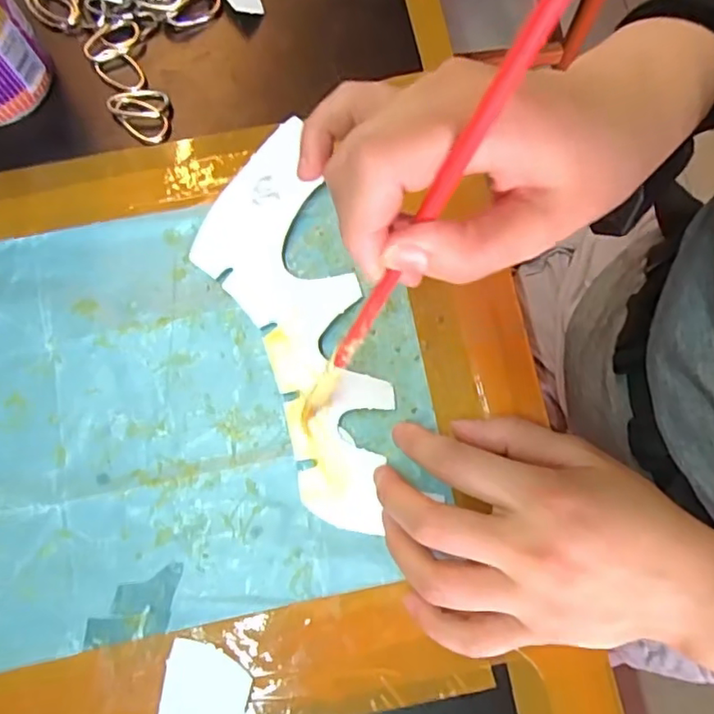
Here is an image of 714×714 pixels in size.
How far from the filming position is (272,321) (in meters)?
0.298

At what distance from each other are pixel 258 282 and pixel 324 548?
0.134 meters

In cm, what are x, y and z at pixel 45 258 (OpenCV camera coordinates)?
(-16.3, -5.2, 31.3)

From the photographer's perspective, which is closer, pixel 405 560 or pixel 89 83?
pixel 405 560

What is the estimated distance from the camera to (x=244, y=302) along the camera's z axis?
0.994 feet

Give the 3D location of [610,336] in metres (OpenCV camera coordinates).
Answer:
(0.165, -0.014, 0.389)

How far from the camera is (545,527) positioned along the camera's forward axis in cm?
23.2

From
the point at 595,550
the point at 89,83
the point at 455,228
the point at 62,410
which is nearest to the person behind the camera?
the point at 455,228

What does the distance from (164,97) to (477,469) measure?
0.264m

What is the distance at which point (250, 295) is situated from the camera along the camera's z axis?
0.303 meters

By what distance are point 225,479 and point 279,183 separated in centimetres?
15.2

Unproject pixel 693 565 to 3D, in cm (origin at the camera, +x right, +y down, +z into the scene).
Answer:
(13.6, 8.4, 24.1)

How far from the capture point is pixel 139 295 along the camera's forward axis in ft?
1.003

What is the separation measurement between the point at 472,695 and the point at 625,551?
0.093 m

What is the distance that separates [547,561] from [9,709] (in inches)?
9.50

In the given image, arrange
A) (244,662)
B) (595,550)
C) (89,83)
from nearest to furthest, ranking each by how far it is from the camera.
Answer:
(595,550) < (244,662) < (89,83)

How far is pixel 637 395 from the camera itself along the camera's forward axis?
356mm

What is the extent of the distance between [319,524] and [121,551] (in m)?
0.093

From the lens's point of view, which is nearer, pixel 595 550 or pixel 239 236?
pixel 595 550

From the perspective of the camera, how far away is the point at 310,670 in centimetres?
26.6

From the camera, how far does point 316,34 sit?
0.347 m

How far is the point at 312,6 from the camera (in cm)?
35.1

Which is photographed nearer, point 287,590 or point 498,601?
point 498,601
